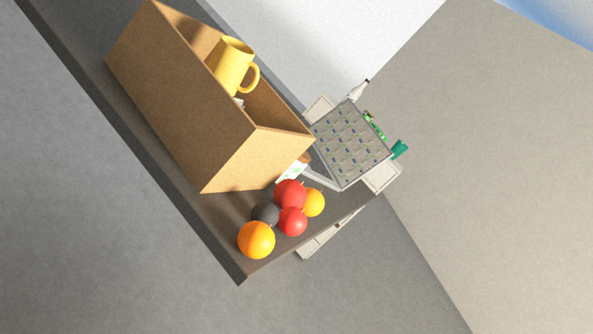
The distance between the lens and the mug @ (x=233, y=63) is 898 mm.
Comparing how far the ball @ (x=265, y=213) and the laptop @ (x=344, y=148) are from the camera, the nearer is the ball.
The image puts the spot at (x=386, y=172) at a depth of 2396 mm.
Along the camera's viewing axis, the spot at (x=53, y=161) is 1732 mm out.
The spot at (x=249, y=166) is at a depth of 847 mm.
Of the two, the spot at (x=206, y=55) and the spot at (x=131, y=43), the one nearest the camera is the spot at (x=131, y=43).
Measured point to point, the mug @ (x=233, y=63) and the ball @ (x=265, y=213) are 325 mm apart.
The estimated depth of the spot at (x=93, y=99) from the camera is 821 mm.
